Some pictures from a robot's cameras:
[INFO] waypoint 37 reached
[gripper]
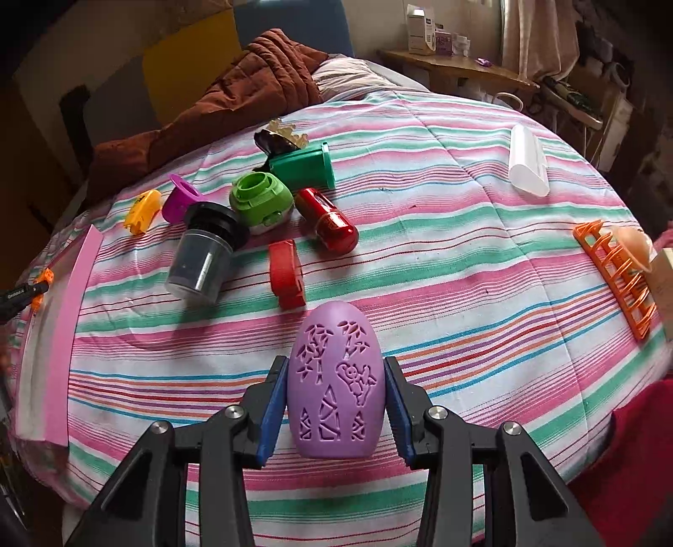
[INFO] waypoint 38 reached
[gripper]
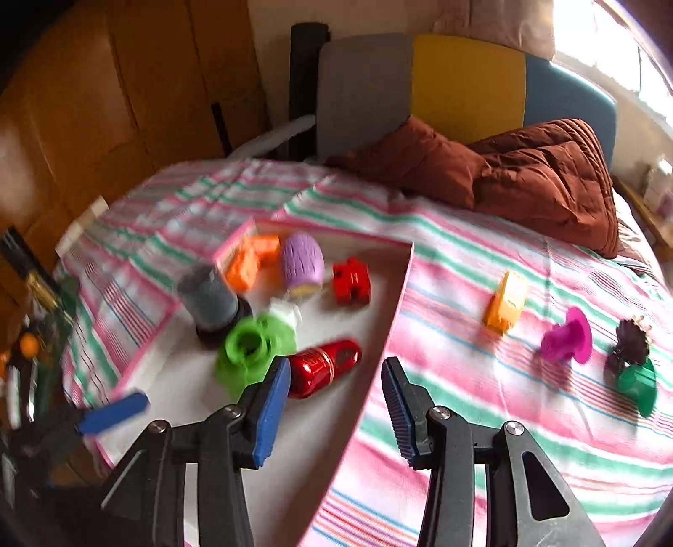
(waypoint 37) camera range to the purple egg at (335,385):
0.096 metres
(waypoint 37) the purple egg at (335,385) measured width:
0.041 metres
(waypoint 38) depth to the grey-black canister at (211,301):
0.180 metres
